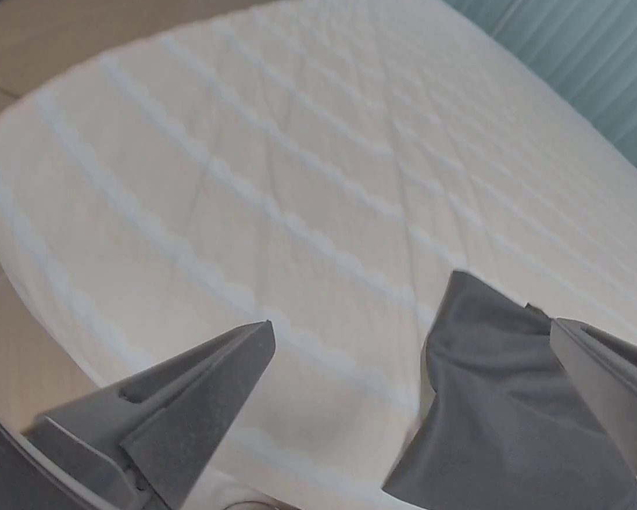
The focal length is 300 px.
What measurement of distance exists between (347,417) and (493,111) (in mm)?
605

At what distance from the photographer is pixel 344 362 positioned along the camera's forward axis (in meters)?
0.221

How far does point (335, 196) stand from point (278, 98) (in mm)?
132

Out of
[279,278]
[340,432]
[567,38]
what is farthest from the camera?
[567,38]

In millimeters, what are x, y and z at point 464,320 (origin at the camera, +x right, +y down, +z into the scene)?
(125, 63, 251)

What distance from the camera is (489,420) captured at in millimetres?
213

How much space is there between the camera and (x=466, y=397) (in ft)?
0.712

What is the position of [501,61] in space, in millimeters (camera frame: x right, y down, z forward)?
(587, -635, 735)

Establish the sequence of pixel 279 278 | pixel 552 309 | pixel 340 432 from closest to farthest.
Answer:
pixel 340 432, pixel 279 278, pixel 552 309

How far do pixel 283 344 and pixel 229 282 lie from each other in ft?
0.183

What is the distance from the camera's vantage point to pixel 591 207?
1.536 ft

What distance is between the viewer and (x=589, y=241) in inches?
15.79

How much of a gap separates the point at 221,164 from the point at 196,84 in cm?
10.5

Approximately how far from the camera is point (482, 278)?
11.74 inches

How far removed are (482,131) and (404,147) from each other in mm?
223

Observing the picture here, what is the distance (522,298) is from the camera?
11.86 inches

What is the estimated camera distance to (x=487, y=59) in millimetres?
689

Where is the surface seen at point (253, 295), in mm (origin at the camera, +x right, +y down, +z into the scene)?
(-46, 29, 224)

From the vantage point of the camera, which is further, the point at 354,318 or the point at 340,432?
the point at 354,318

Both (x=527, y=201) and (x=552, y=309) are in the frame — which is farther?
(x=527, y=201)

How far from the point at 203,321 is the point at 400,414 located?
0.151 metres

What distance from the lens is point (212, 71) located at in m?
0.291

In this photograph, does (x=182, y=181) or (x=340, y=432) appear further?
(x=182, y=181)
